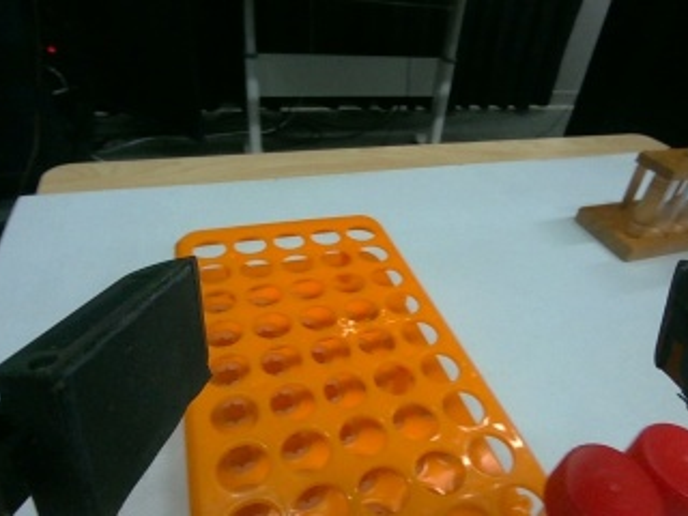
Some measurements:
1. What depth does the camera see the orange rack at [327, 355] at? Reply in plain English.
The distance between the lens and the orange rack at [327, 355] is 0.217m.
2. Say whether point [394, 491] is located less than 0.07m from the camera that shot this.
No
3. distance the orange rack at [327, 355] and point [549, 67]
Reply in plain English.
As the crow flies, the orange rack at [327, 355] to point [549, 67] is 2.750m.
4. Which is nearer in depth, point [549, 67] or point [542, 461]? Reply in plain English.
Comparing point [549, 67] and point [542, 461], the smaller distance from the camera belongs to point [542, 461].
5. What depth would a depth sensor at the camera report for point [24, 44]? Reply in plain English.
Seen from the camera, point [24, 44] lies at a depth of 1.185m.
6. Which is farther from the spot the photo was taken from, point [147, 205] or point [20, 160]? Reply in plain English.
Seen from the camera, of point [147, 205] and point [20, 160] the further one is point [20, 160].
7. how far away is point [416, 302] from point [20, 160]
Reply in plain English.
Measured in 3D, the distance from point [20, 160] to point [416, 302] is 1.378m.
